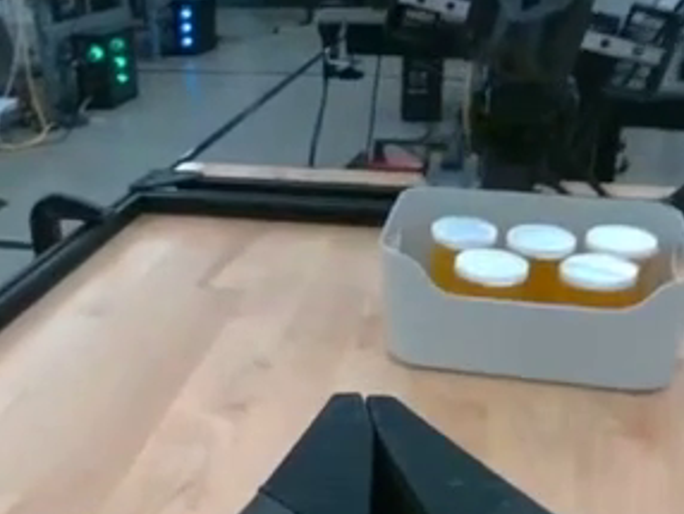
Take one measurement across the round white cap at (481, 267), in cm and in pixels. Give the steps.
Actual size ≈ 4.4 cm
Endpoints: (455, 267), (527, 267)
Size in pixels = 527 - 455 = 72 px
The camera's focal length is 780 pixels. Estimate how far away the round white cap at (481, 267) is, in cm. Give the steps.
Distance = focal length * actual size / size in pixels = 780 * 4.4 / 72 = 47.7 cm
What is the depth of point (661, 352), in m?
0.457
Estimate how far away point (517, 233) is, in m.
0.533
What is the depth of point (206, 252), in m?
0.689
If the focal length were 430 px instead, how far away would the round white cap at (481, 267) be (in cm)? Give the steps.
Distance = focal length * actual size / size in pixels = 430 * 4.4 / 72 = 26.3 cm
